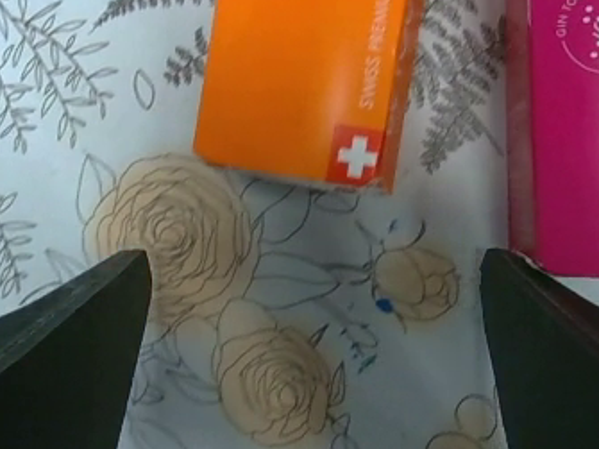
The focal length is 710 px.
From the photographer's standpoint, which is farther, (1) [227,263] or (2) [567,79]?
(1) [227,263]

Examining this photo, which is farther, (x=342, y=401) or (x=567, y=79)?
(x=342, y=401)

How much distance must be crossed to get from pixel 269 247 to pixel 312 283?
1.3 centimetres

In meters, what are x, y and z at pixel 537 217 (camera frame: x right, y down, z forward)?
(0.040, -0.001, 0.118)

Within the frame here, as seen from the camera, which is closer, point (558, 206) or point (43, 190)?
point (558, 206)

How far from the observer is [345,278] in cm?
15.8

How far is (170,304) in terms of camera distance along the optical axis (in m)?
0.17

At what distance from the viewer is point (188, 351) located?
16.5cm

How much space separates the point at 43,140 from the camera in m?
0.17

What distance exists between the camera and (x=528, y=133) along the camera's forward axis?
0.396 ft

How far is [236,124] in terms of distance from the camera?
12.6 centimetres

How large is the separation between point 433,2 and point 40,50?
95 millimetres

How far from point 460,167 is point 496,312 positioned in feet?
0.11

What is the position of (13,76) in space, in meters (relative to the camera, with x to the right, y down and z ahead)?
(-0.070, -0.036, 0.171)

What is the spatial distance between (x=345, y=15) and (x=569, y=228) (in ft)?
0.17

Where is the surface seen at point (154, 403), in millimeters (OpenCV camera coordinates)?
(-34, 41, 167)

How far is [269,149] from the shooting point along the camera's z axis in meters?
0.12

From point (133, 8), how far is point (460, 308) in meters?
0.10

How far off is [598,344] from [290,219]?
8.1 centimetres

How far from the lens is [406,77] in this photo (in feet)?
0.46

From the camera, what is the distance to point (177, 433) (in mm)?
166
